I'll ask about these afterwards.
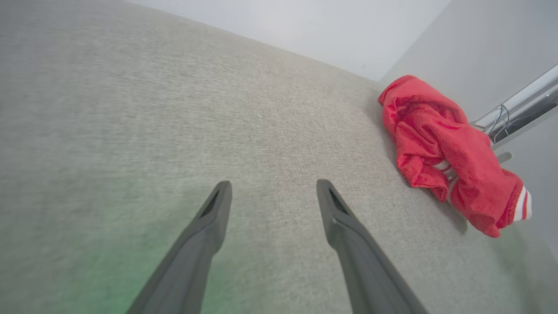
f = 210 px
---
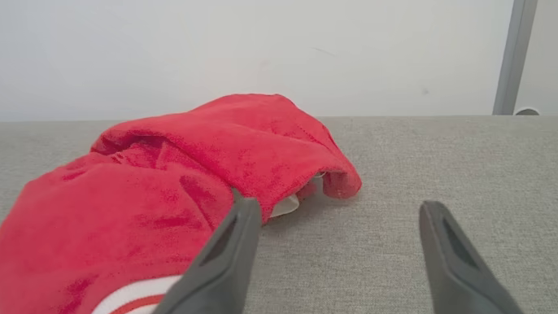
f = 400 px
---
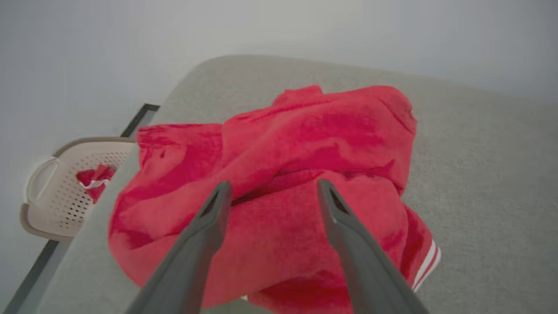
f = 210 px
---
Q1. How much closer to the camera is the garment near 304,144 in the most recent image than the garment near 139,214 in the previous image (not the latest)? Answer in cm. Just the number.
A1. 2.9

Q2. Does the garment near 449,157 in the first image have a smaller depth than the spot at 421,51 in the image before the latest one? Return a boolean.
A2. true

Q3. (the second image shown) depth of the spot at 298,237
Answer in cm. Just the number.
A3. 25.1

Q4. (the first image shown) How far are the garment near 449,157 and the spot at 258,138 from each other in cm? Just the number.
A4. 22.5

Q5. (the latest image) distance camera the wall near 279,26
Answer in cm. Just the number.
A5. 43.0

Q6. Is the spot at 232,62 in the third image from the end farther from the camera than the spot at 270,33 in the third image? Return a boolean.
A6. false

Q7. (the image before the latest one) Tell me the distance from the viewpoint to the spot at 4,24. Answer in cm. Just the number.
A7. 54.1

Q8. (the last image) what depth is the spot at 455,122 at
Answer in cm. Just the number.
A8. 27.3

